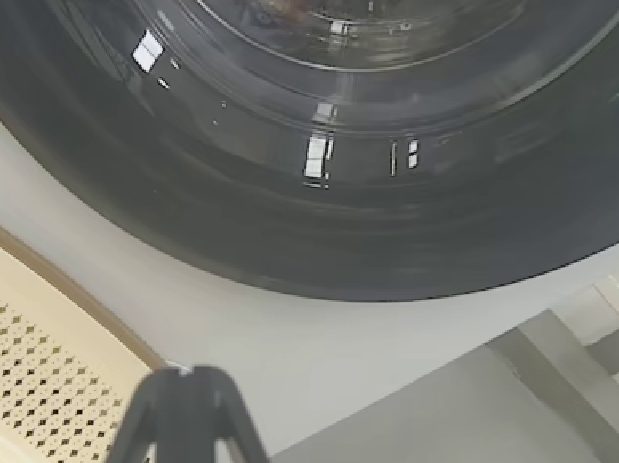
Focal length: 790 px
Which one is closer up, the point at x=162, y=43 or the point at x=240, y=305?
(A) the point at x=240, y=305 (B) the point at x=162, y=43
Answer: (B) the point at x=162, y=43
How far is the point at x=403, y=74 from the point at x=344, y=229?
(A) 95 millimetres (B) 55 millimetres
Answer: (A) 95 millimetres
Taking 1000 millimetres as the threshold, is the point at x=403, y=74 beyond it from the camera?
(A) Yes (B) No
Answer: (B) No
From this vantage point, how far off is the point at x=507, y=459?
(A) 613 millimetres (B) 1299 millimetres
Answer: (B) 1299 millimetres
